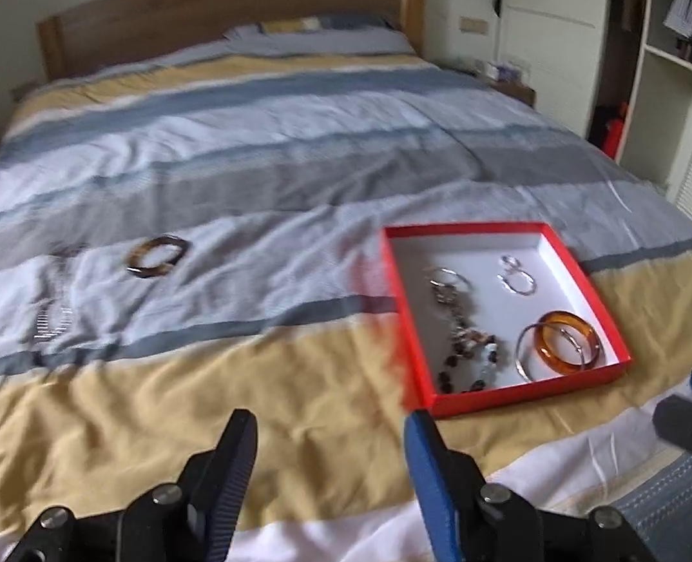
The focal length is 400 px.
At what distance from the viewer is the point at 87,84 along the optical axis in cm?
117.8

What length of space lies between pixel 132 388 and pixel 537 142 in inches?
32.41

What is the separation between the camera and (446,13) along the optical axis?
1.722 metres

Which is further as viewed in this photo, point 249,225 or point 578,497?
point 249,225

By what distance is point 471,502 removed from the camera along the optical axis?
0.072 metres

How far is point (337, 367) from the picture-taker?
0.326 m

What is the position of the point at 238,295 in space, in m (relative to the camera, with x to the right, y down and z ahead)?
(-0.109, 0.014, 0.389)

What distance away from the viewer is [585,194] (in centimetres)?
56.0

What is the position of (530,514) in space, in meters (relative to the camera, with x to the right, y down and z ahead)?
(0.038, 0.046, 0.064)

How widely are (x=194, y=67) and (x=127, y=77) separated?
0.896 feet

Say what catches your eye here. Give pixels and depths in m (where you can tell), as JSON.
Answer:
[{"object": "wooden headboard", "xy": [234, 10], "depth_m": 1.455}, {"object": "beaded necklace", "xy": [466, 345]}, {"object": "red tray", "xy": [605, 319], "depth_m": 0.332}, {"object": "amber bangle", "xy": [573, 343]}, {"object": "silver chain", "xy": [55, 307]}, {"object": "brown bracelet", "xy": [158, 256]}]

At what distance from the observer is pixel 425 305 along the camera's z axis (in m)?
0.384

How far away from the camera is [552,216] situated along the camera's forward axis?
0.503m

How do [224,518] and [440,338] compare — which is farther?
[440,338]

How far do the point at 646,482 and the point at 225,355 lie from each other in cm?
38.2

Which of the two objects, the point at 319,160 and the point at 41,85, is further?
the point at 41,85

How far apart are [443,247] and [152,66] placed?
143.8 centimetres

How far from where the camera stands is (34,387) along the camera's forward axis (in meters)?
0.282
